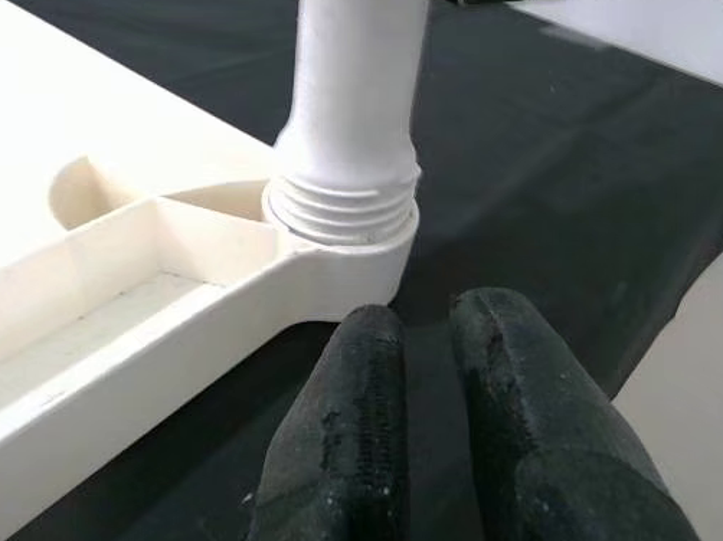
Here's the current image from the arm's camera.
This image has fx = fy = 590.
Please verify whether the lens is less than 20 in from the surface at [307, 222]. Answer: yep
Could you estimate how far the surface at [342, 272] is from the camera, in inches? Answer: 8.4 in
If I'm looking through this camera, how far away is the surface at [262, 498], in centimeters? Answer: 6.3 cm
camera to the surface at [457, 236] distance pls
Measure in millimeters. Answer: 296 mm
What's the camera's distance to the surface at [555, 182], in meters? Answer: 0.354 m
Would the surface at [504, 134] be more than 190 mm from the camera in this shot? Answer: yep
